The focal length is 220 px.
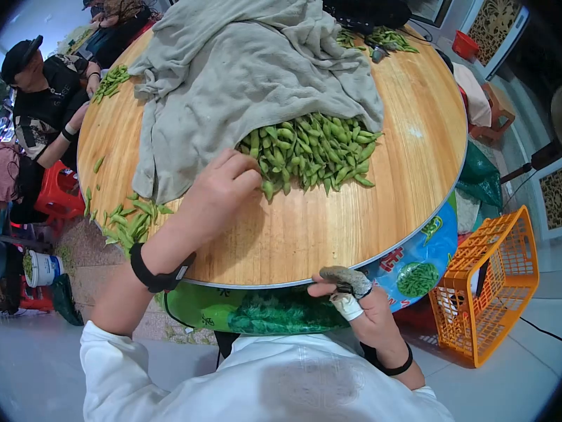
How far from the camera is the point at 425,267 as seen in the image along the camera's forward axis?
1.233 ft

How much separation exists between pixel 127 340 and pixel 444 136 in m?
0.663

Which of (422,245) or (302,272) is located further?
(422,245)

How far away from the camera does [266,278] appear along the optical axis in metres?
0.300

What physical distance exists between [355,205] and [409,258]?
21.7 centimetres

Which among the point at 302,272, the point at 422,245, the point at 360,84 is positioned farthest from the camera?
the point at 422,245

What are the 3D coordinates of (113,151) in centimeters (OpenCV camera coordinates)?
(-38.1, -14.4, 37.1)

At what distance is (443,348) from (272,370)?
0.637 metres

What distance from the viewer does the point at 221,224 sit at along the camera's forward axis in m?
0.228

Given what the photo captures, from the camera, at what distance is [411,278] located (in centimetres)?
38.3

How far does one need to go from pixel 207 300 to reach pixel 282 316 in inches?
5.95

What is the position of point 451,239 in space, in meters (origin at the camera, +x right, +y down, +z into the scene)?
(0.404, 0.062, 0.386)

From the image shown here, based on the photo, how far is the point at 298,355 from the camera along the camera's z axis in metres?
0.249

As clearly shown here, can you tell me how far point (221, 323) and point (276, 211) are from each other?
0.222 metres

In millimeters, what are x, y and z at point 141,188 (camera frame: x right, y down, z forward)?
(-254, -44, 334)

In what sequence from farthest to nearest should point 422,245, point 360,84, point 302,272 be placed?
point 422,245, point 360,84, point 302,272

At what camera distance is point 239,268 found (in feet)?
1.005

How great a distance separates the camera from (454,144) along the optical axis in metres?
0.332

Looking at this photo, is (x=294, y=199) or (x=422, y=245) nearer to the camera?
(x=294, y=199)

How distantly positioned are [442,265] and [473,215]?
1.659ft

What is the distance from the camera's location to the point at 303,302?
16.25 inches

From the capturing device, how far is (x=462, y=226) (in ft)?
1.982

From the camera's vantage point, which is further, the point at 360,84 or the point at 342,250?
the point at 360,84
